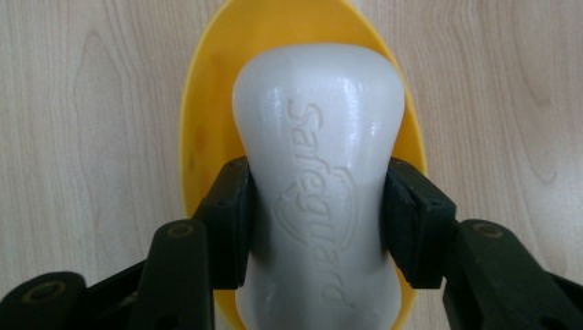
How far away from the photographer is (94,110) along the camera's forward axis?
14.2cm

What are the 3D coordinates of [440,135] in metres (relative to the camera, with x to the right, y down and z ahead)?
(0.077, -0.015, 0.153)

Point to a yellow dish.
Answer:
[206,103]

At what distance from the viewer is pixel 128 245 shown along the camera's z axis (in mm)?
143

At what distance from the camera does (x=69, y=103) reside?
5.58 inches

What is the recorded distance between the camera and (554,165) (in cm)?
15.7

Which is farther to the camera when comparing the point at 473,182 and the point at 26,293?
the point at 473,182

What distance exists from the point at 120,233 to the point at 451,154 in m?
0.169

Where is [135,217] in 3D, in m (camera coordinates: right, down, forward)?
(-0.075, 0.026, 0.143)

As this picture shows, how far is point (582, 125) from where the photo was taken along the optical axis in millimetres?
158

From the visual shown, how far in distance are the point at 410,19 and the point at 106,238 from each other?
18.5cm

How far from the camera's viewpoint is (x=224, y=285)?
0.073m

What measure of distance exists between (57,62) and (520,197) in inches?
9.51

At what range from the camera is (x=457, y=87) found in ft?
0.503

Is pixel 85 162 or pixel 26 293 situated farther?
pixel 85 162

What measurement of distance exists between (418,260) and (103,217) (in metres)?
0.140

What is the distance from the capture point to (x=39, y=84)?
14.1cm
